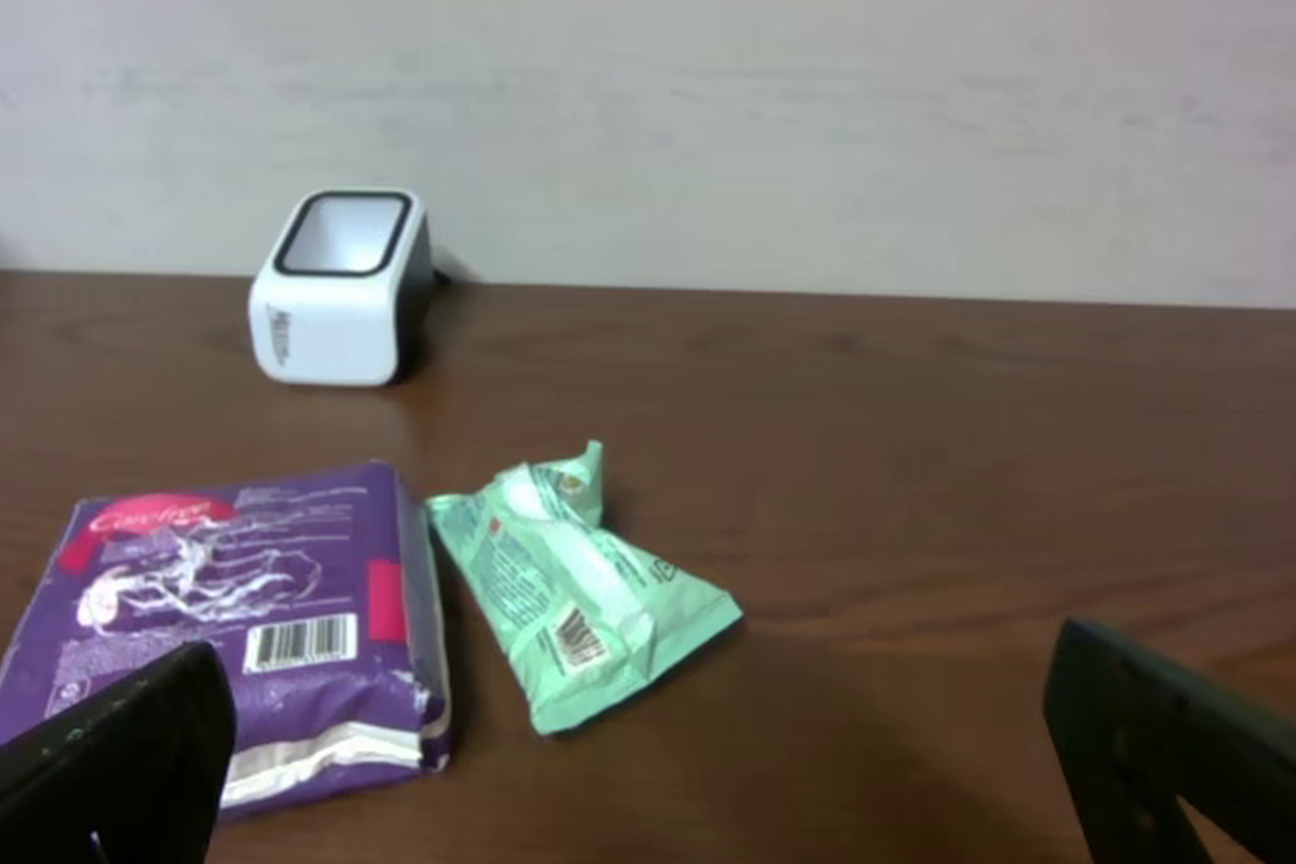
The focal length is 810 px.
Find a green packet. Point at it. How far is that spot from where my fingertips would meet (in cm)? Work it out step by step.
Where the fingertips would meet: at (620, 708), depth: about 9.5 cm
Green packet: at (598, 613), depth: about 28.5 cm
Ahead = object depth - fingertip depth = 28.5 - 9.5 = 19.0 cm
Right of the fingertips: about -0.8 cm
Down from the fingertips: about 3.6 cm
Distance = sqrt(ahead^2 + right^2 + down^2) = sqrt(19.0^2 + (-0.8)^2 + 3.6^2) = 19.4 cm
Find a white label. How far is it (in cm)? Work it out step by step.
Position in the image: (315, 640)
Opposite edges: (247, 651), (356, 635)
Span in pixels = sqrt((356 - 247)^2 + (651 - 635)^2) = 110 px
Real span: about 3.2 cm
Distance = focal length * real span / span in pixels = 810 * 3.2 / 110 = 23.6 cm
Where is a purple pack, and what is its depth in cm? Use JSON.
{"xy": [275, 568], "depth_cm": 26.7}
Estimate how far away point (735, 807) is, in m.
0.256
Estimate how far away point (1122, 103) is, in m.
0.513
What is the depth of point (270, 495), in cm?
30.2
